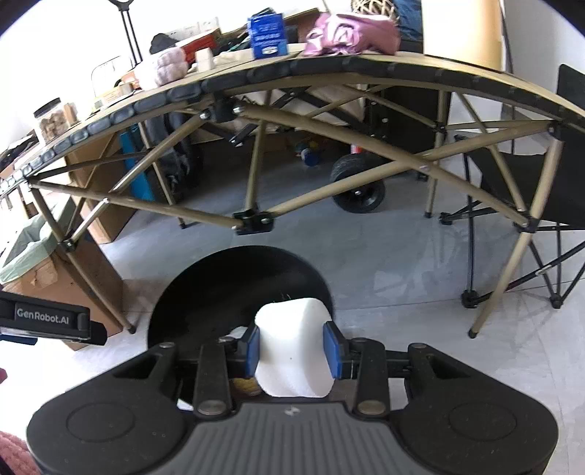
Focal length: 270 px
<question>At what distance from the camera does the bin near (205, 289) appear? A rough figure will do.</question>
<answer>About 38 cm</answer>
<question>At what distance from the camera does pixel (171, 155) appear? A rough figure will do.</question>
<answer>About 74 cm</answer>
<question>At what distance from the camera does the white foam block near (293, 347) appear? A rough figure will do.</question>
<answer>About 11 cm</answer>
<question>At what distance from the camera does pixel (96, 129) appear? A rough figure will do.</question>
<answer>About 16 cm</answer>
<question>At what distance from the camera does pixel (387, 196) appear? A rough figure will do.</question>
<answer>About 87 cm</answer>
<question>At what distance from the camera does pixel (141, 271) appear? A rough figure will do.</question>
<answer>About 77 cm</answer>
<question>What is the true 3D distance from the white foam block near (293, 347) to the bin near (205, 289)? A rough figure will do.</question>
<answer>About 29 cm</answer>
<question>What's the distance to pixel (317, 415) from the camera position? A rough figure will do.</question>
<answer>About 5 cm</answer>
